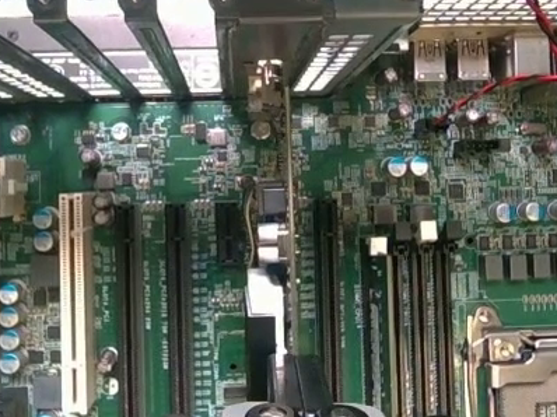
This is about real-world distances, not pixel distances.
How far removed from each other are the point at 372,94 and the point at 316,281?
3.28 inches

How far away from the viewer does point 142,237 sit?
0.752ft

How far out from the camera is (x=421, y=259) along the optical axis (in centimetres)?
23.7

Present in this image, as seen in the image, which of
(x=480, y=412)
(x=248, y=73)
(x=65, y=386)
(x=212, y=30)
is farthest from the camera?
(x=480, y=412)

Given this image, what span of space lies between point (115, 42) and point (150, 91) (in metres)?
0.07

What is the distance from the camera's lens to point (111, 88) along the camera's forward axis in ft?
0.68

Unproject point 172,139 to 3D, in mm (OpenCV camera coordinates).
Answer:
(-45, -29, 230)

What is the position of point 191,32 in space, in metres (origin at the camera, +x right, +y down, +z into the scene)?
(-0.022, -0.045, 0.137)

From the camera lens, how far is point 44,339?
0.23 meters

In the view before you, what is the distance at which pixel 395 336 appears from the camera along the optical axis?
23.9 cm

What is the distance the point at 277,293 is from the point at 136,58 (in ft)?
0.27

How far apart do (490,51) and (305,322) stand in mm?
137

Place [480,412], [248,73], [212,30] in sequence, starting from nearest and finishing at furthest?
[212,30], [248,73], [480,412]

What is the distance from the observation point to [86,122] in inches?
8.92

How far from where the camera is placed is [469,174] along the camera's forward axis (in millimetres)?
240

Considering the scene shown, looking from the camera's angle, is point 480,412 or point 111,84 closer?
point 111,84

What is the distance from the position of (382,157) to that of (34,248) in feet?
0.49

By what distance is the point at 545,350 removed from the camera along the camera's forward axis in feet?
0.78

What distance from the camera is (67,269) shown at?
217mm

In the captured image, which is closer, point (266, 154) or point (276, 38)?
point (276, 38)

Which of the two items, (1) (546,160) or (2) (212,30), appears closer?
(2) (212,30)

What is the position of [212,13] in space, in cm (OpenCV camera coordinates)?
(-1.6, -4.6, 12.7)
